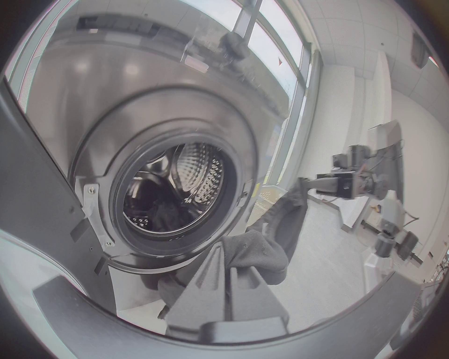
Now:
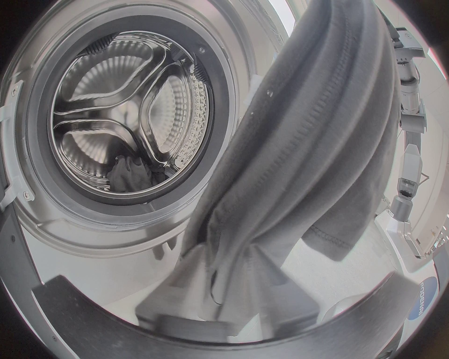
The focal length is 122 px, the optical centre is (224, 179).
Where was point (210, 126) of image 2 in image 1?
[223, 187]
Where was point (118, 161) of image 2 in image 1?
[158, 206]
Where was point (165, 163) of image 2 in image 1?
[186, 199]
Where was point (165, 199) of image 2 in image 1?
[191, 237]
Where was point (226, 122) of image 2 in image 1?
[234, 189]
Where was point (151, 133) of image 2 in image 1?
[177, 178]
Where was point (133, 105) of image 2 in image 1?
[165, 158]
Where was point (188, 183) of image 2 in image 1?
[207, 226]
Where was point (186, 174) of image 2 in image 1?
[206, 218]
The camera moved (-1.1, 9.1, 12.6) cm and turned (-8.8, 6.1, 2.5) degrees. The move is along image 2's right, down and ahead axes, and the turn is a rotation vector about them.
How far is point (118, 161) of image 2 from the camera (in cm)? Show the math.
Match in image 1: (158, 206)
Lens distortion: too large to triangulate
Estimated depth: about 23.6 cm
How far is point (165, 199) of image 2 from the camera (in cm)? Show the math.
Match in image 1: (191, 237)
Lens distortion: too large to triangulate
Estimated depth: about 24.1 cm
